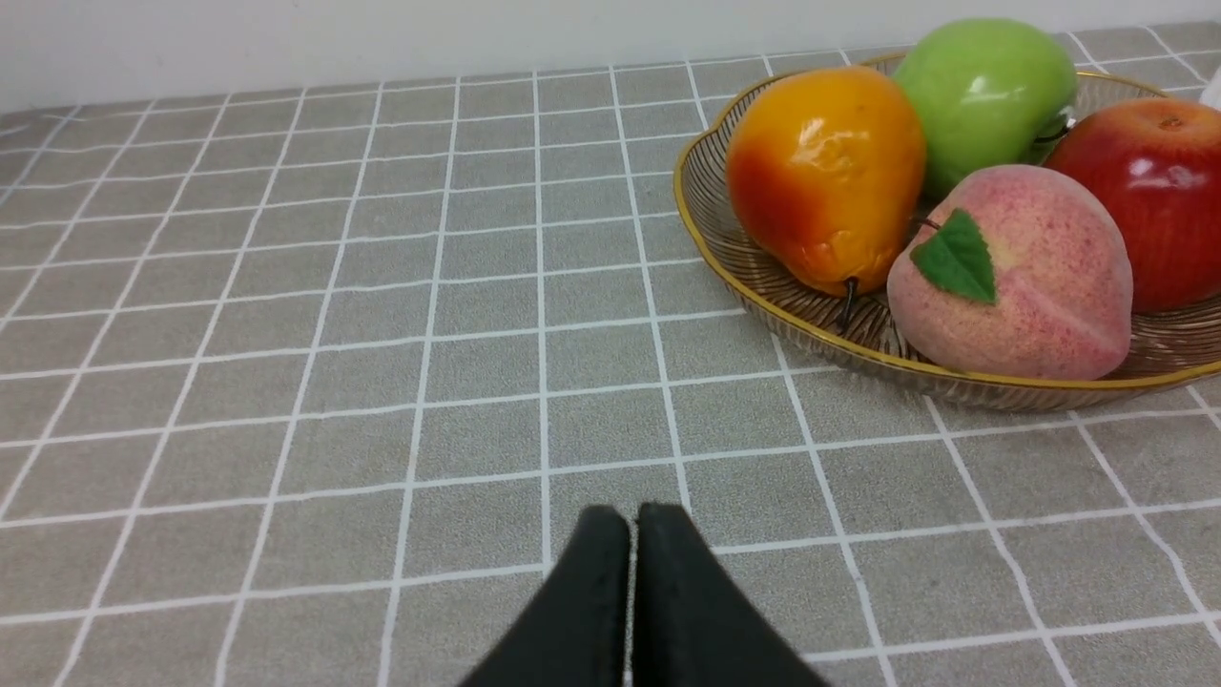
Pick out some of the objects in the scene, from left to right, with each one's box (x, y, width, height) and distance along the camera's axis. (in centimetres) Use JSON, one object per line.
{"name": "brown woven basket", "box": [673, 73, 548, 339], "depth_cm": 32.3}
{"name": "orange yellow fruit", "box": [726, 66, 200, 231], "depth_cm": 32.8}
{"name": "pink peach", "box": [887, 164, 246, 217], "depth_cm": 26.9}
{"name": "green apple", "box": [893, 17, 184, 183], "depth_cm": 35.4}
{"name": "red apple", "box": [1045, 97, 176, 216], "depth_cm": 30.7}

